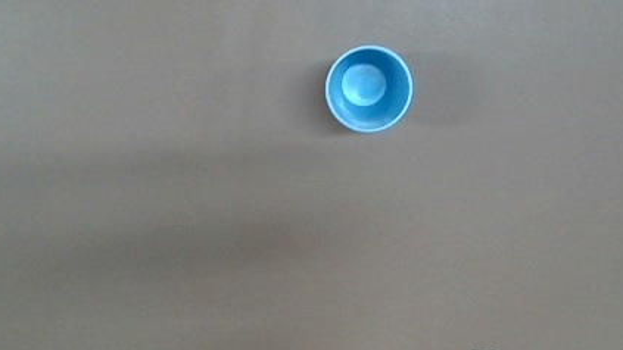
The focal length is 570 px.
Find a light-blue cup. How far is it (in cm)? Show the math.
Pixel: (368, 87)
Endpoints: (326, 88), (411, 88)
Apparent size = 411 - 326 = 85 px
Physical size ≈ 8.3 cm
Depth = focal length * physical size / apparent size = 570 * 8.3 / 85 = 55.7 cm
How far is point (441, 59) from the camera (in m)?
0.619
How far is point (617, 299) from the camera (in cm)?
66.1
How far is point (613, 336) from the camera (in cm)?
66.8
